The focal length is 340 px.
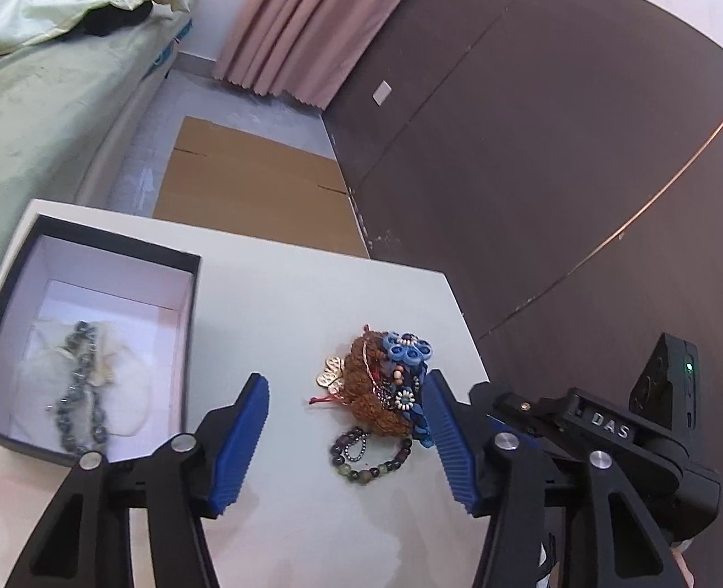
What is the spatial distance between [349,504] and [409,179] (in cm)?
99.6

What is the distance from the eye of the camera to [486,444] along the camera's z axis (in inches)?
3.02

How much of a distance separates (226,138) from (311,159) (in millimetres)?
375

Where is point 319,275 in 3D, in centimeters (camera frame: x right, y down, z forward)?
(-3.8, -1.7, 30.3)

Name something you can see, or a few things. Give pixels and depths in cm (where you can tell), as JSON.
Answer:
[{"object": "black box", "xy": [107, 286], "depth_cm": 16.8}, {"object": "white table", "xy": [291, 544], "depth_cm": 16.0}, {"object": "dark wall", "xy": [539, 160], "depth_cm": 67.3}, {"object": "dark bead bracelet", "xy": [372, 454]}, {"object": "dark bead strand", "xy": [80, 397]}]

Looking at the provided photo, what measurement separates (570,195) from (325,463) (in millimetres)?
702

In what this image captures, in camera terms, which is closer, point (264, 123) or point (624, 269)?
point (624, 269)

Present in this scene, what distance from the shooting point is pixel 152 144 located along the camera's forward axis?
2.871 feet

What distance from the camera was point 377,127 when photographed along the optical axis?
121.4 centimetres

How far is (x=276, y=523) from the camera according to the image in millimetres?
163

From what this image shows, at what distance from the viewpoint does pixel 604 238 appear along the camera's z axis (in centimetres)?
54.1

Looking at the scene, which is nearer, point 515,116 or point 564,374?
point 564,374

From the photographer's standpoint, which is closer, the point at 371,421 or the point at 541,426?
the point at 541,426

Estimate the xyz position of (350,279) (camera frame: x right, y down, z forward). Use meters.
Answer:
(-0.010, -0.014, 0.323)

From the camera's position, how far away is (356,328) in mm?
291

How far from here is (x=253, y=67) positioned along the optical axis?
4.020 feet

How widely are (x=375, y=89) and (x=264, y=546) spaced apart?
4.956 ft

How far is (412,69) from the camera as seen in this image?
42.10 inches
